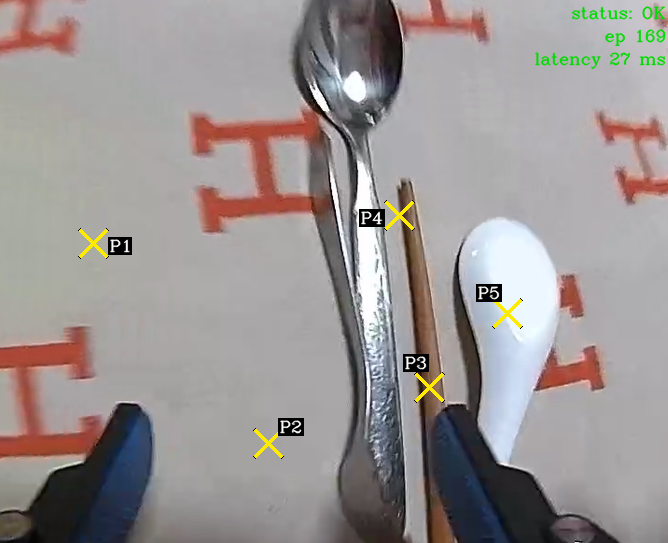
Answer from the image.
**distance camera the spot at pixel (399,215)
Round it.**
20 cm

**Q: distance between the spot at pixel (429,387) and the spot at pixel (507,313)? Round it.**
3 cm

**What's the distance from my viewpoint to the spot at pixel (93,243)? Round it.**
17 cm

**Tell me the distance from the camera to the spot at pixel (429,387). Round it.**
18 cm

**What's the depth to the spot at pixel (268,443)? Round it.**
17 cm

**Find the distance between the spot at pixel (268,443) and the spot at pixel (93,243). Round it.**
9 cm

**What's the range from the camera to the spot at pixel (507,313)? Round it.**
18 cm

